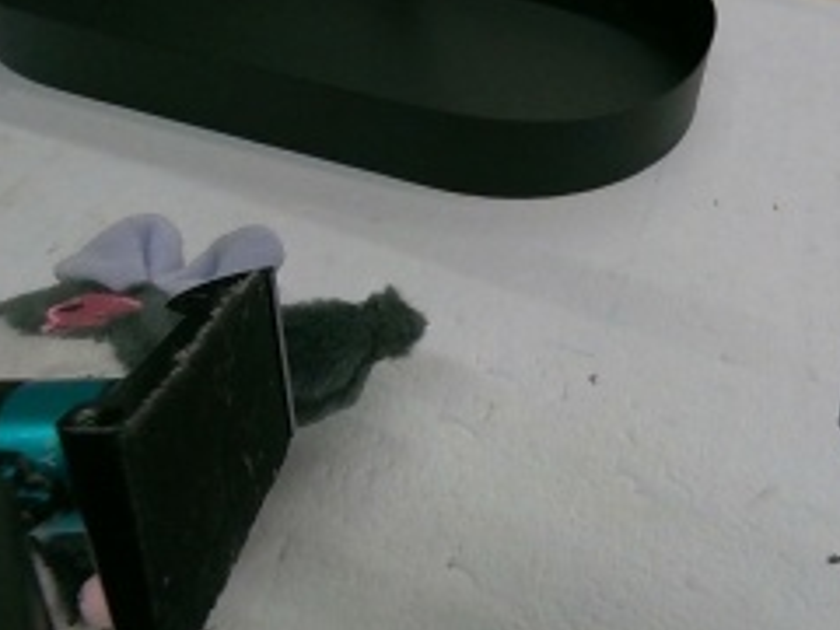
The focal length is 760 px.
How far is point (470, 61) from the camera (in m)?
0.302
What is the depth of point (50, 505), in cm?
7.6
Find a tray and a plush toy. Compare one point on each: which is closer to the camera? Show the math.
Tray: at (474, 64), depth: about 30.0 cm
Plush toy: at (78, 327), depth: about 13.9 cm
Depths: 13.9 < 30.0
Closer to the camera: plush toy
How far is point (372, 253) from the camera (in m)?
0.231
